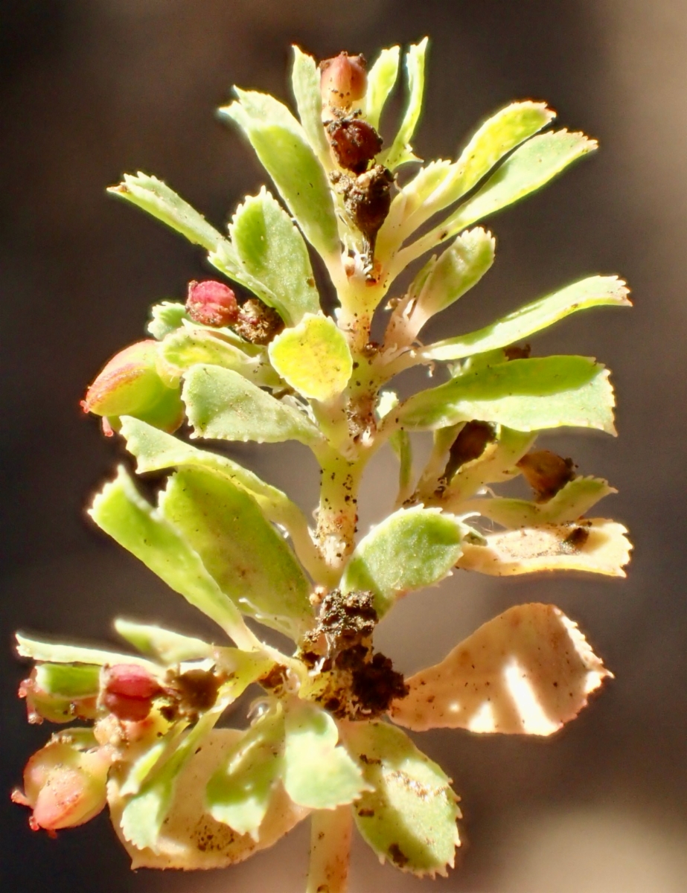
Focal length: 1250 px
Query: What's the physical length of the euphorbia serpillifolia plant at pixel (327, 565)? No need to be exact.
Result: around 19 mm
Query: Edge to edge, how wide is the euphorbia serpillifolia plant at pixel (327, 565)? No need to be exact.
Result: around 13 mm
